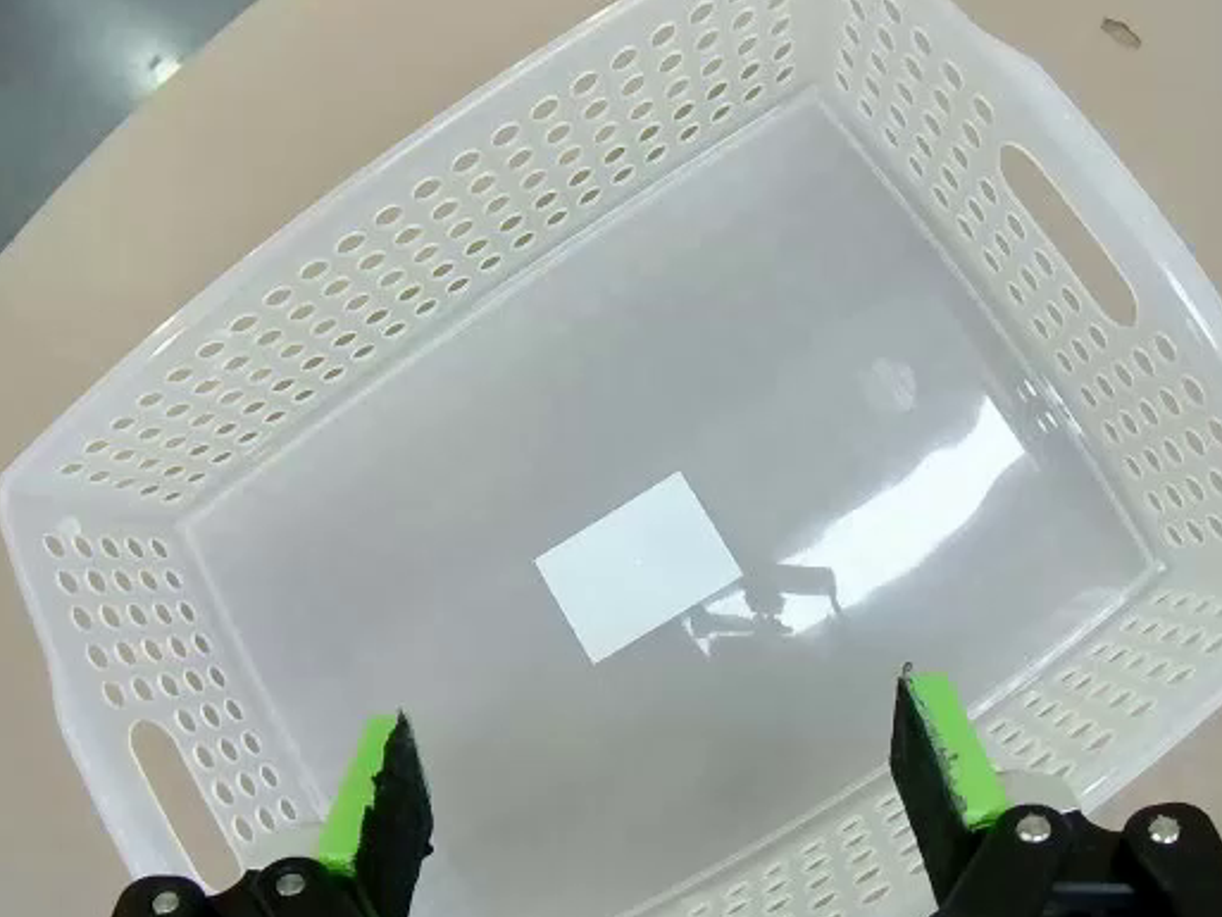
The true width of the small white paper label at column 630, row 563 is 3.5 cm.
The distance separating the shallow rectangular white plastic basket at column 460, row 158 and the small white paper label at column 630, row 563 is roughly 12.0 cm.
Physically, the small white paper label at column 630, row 563 is about 5.0 cm in length.
Ranking the small white paper label at column 630, row 563 and the shallow rectangular white plastic basket at column 460, row 158 by depth, the farther comes out as the small white paper label.
